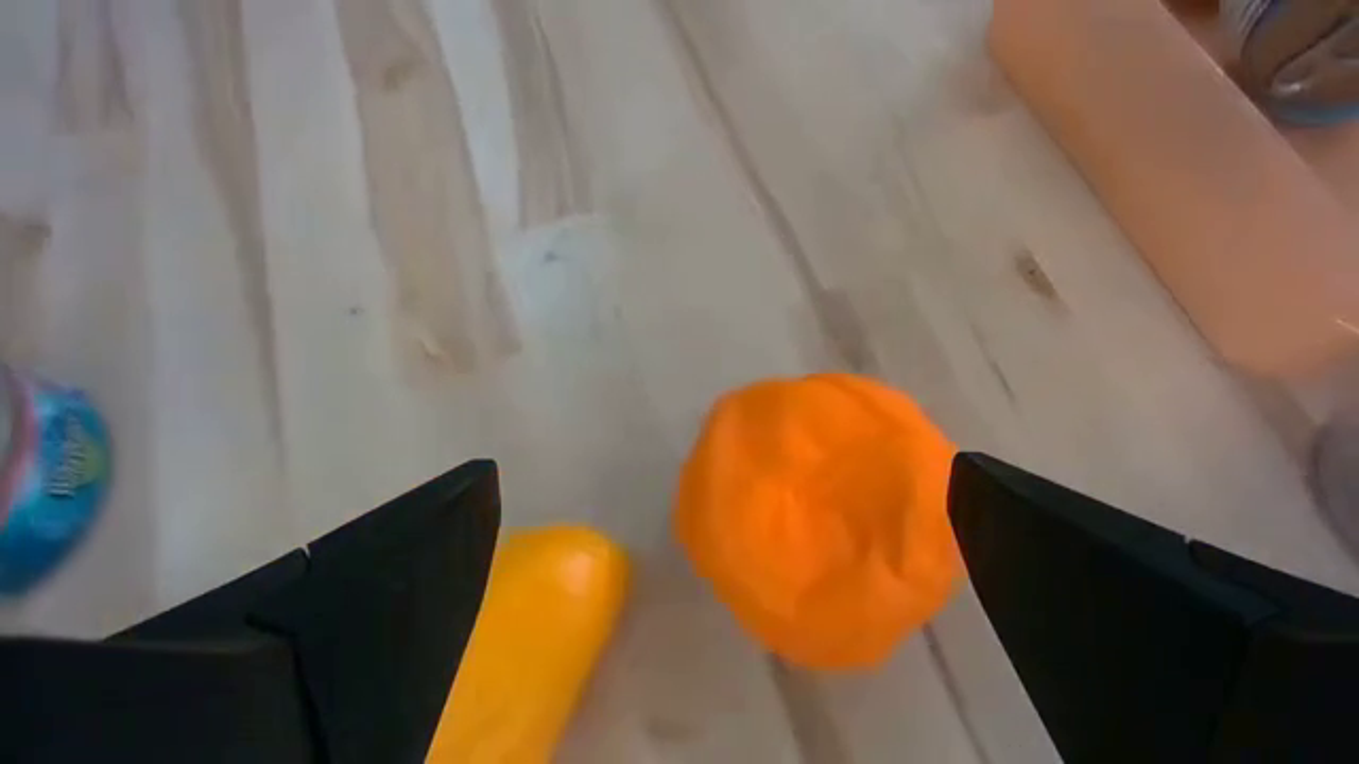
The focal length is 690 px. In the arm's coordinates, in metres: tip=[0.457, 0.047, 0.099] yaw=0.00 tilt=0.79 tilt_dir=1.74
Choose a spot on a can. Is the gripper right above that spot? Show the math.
Can: at (54, 431)
Spot straight below the gripper: (759, 551)
Gap right in the picture ≈ -0.223 m
Gap up in the picture ≈ 0.043 m
Picture right, in the arm's axes = (cos(yaw), sin(yaw)) = (cos(0.00), sin(0.00)) = (1.000, 0.000)
Picture up, in the arm's axes = (-sin(yaw), cos(yaw)) = (0.000, 1.000)
Move = gap right × picture right + gap up × picture up = -0.223 × (1.000, 0.000) + 0.043 × (0.000, 1.000) = (-0.223, 0.043) m
New position = tip + move = (0.457, 0.047) + (-0.223, 0.043) = (0.234, 0.090) m
Length of the move = √((-0.223)² + 0.043²) = 0.227 m
Lined up (within 0.02 m)? 0.227 ≥ 0.02, so no
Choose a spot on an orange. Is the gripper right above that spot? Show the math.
Orange: at (814, 531)
Spot straight below the gripper: (759, 551)
Gap right in the picture ≈ 0.013 m
Gap up in the picture ≈ 0.004 m
Picture right, in the arm's axes = (cos(yaw), sin(yaw)) = (cos(0.00), sin(0.00)) = (1.000, 0.000)
Picture up, in the arm's axes = (-sin(yaw), cos(yaw)) = (0.000, 1.000)
Move = gap right × picture right + gap up × picture up = 0.013 × (1.000, 0.000) + 0.004 × (0.000, 1.000) = (0.013, 0.004) m
New position = tip + move = (0.457, 0.047) + (0.013, 0.004) = (0.470, 0.051) m
Length of the move = √(0.013² + 0.004²) = 0.014 m
Lined up (within 0.02 m)? 0.014 < 0.02, so yes
